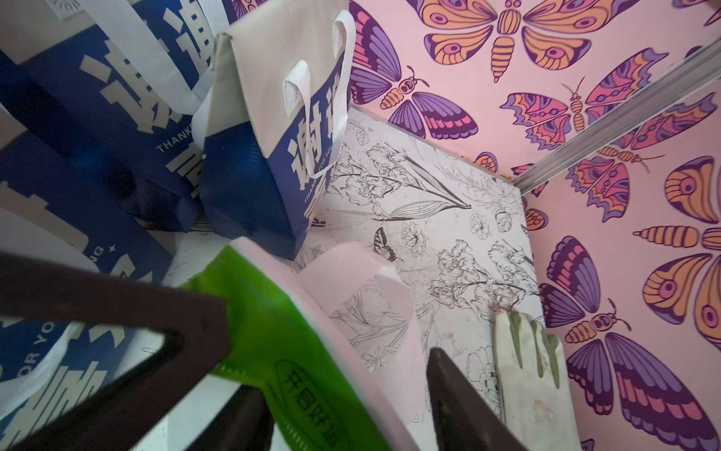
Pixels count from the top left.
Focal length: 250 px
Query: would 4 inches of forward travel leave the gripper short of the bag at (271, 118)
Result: yes
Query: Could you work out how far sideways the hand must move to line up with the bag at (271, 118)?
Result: I'd say 2.4 inches left.
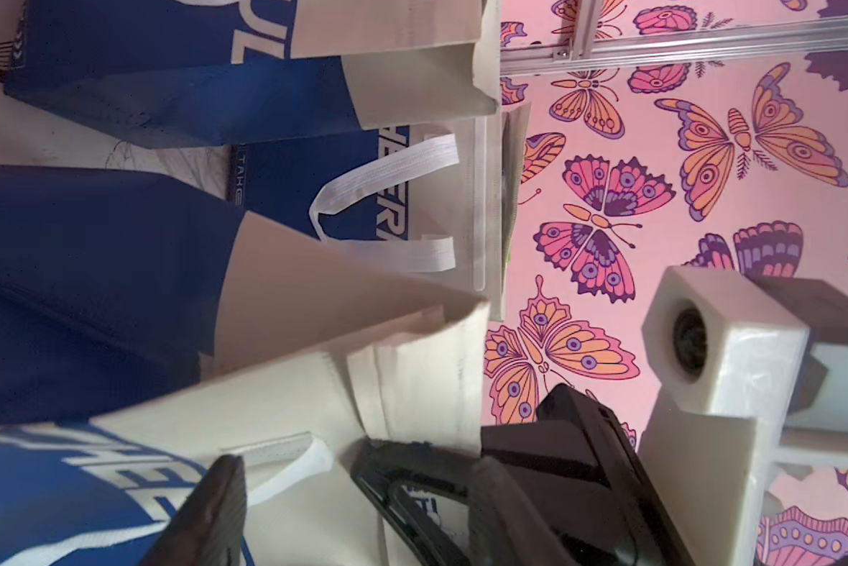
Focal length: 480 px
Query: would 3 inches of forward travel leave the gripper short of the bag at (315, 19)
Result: yes
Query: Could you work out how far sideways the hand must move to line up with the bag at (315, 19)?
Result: I'd say 0.8 inches left.
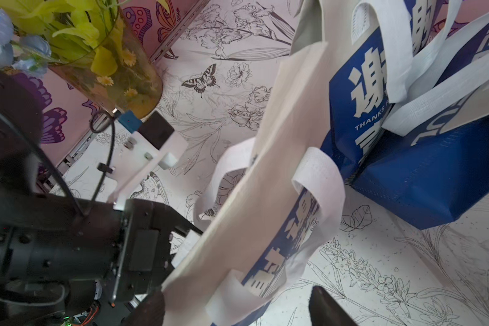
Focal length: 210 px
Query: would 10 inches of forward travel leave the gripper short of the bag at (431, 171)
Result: no
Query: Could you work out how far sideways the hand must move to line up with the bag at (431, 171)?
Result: I'd say 8.6 inches right.
